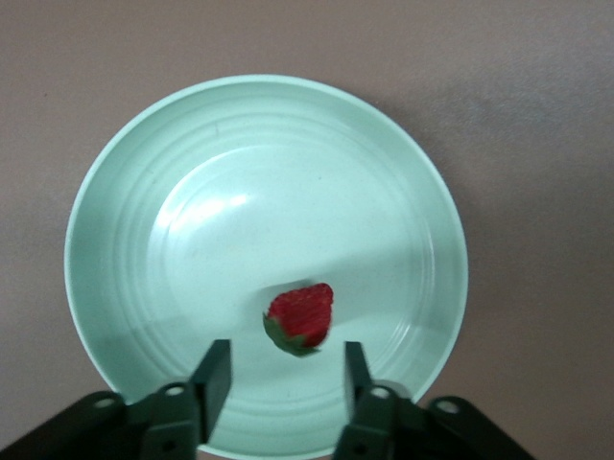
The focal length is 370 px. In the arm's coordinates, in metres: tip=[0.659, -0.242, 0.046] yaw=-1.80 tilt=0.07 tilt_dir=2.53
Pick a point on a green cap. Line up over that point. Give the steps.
Green cap: at (282, 335)
Going straight down, the gripper lands at: (288, 362)
Offset right in the image ≈ -0.002 m
Offset up in the image ≈ 0.014 m
Image right, in the arm's axes = (cos(yaw), sin(yaw)) = (cos(-1.80), sin(-1.80)) = (-0.227, -0.974)
Image up, in the arm's axes = (-sin(yaw), cos(yaw)) = (0.974, -0.227)
Move = offset right × image right + offset up × image up = -0.002 × (-0.227, -0.974) + 0.014 × (0.974, -0.227) = (0.014, -0.001) m
Target = tip + move = (0.659, -0.242) + (0.014, -0.001) = (0.673, -0.243) m
Distance to move = √(0.014² + (-0.001)²) = 0.014 m
Lined up before moving (within 0.02 m)? 0.014 < 0.02, so yes
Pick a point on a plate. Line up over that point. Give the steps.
Plate: at (125, 173)
Going straight down, the gripper lands at: (288, 362)
Offset right in the image ≈ -0.081 m
Offset up in the image ≈ 0.090 m
Image right, in the arm's axes = (cos(yaw), sin(yaw)) = (cos(-1.80), sin(-1.80)) = (-0.227, -0.974)
Image up, in the arm's axes = (-sin(yaw), cos(yaw)) = (0.974, -0.227)
Move = offset right × image right + offset up × image up = -0.081 × (-0.227, -0.974) + 0.090 × (0.974, -0.227) = (0.106, 0.058) m
Target = tip + move = (0.659, -0.242) + (0.106, 0.058) = (0.765, -0.184) m
Distance to move = √(0.106² + 0.058²) = 0.121 m
Lined up before moving (within 0.02 m)? 0.121 ≥ 0.02, so no
